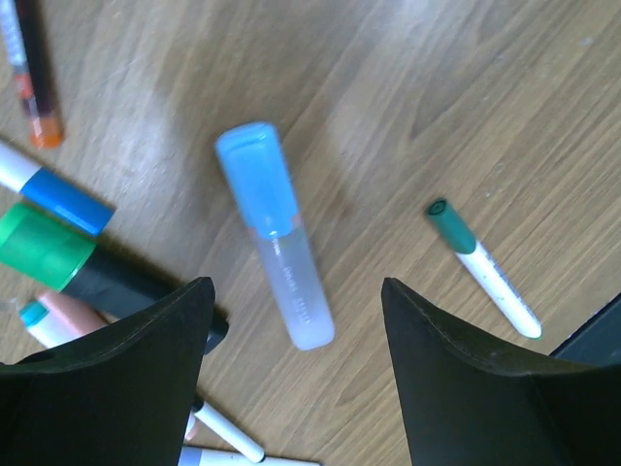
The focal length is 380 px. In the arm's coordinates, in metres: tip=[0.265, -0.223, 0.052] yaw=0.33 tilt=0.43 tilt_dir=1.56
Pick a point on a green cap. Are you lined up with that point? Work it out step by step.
Green cap: pixel (40, 247)
Where the gripper would land: (291, 258)
Offset right in the image: about -0.098 m
Offset up in the image: about 0.016 m
Image right, in the arm's axes = (cos(yaw), sin(yaw)) = (cos(0.33), sin(0.33)) = (0.946, 0.324)
Image up, in the arm's axes = (-sin(yaw), cos(yaw)) = (-0.324, 0.946)
Move = offset right * image right + offset up * image up = -0.098 * (0.946, 0.324) + 0.016 * (-0.324, 0.946) = (-0.098, -0.017) m
Goal = tip + move = (0.265, -0.223) + (-0.098, -0.017) = (0.167, -0.240) m
Length of the move = sqrt((-0.098)^2 + (-0.017)^2) = 0.099 m
Lined up (within 0.02 m)? 0.099 >= 0.02, so no
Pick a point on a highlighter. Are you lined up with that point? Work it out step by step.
Highlighter: pixel (248, 150)
Where the gripper would land: (291, 258)
Offset right in the image: about -0.015 m
Offset up in the image: about 0.049 m
Image right, in the arm's axes = (cos(yaw), sin(yaw)) = (cos(0.33), sin(0.33)) = (0.946, 0.324)
Image up, in the arm's axes = (-sin(yaw), cos(yaw)) = (-0.324, 0.946)
Move = offset right * image right + offset up * image up = -0.015 * (0.946, 0.324) + 0.049 * (-0.324, 0.946) = (-0.030, 0.041) m
Goal = tip + move = (0.265, -0.223) + (-0.030, 0.041) = (0.235, -0.182) m
Length of the move = sqrt((-0.030)^2 + 0.041^2) = 0.051 m
Lined up (within 0.02 m)? 0.051 >= 0.02, so no
